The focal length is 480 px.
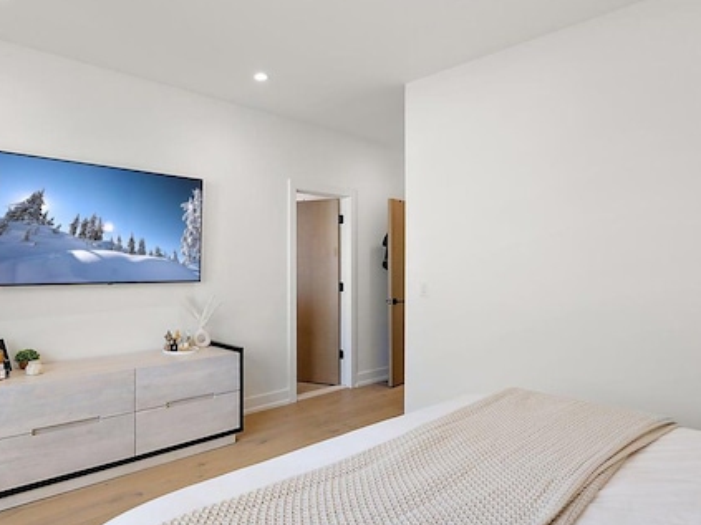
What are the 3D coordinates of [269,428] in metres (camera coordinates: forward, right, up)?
(3.72, -0.64, -1.28)

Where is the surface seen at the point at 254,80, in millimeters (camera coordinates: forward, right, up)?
(3430, -710, 1329)

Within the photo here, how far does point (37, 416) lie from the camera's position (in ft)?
7.92

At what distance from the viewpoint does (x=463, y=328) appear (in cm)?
325

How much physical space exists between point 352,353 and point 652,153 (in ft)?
10.6

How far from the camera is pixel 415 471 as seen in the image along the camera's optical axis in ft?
4.43

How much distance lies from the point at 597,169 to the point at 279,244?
2508 millimetres

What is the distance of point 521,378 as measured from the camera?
3.02 meters

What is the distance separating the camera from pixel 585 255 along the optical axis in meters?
2.79

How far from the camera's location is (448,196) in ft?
10.9

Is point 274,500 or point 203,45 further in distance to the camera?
point 203,45

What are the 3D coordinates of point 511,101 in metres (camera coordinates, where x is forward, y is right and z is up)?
(3.05, 0.95, 0.98)

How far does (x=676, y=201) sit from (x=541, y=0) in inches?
46.8

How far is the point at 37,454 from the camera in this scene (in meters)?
2.41

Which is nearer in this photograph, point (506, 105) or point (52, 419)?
point (52, 419)

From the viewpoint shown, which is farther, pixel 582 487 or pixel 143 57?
pixel 143 57

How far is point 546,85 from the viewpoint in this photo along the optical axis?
2.92 meters

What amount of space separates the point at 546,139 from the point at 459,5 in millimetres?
908

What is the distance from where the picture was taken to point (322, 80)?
3.47 meters

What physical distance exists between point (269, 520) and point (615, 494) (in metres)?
0.91

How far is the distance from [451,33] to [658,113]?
1130 millimetres

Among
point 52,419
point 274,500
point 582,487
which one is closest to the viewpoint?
point 274,500

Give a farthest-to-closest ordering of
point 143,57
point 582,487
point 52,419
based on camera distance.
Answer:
point 143,57 → point 52,419 → point 582,487
